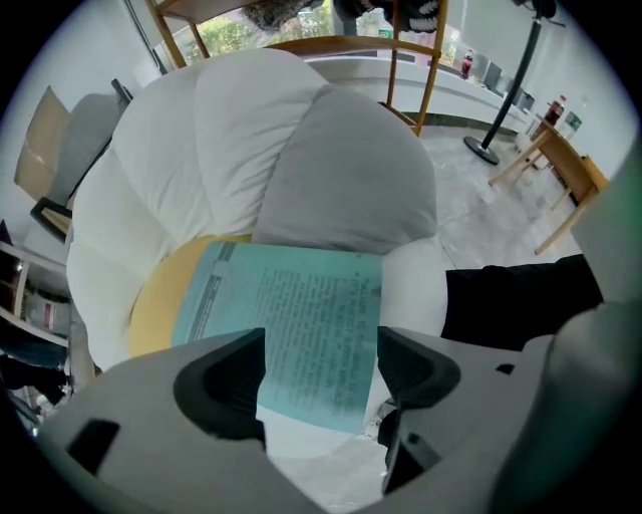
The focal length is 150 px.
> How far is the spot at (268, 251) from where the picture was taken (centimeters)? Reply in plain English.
From the viewpoint of this photo, the spot at (268, 251) is 20.0 centimeters away.
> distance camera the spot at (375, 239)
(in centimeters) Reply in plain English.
The estimated depth of the spot at (375, 239) from the camera is 21.1 centimeters.
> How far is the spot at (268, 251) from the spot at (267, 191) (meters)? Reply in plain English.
The actual distance between the spot at (268, 251) and the spot at (267, 191) is close to 0.117 meters.
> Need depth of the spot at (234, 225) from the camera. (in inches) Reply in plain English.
The estimated depth of the spot at (234, 225) from the camera is 11.3 inches.
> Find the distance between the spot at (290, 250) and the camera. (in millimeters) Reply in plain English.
The spot at (290, 250) has a depth from the camera of 197 millimeters.
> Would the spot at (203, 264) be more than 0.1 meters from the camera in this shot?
Yes
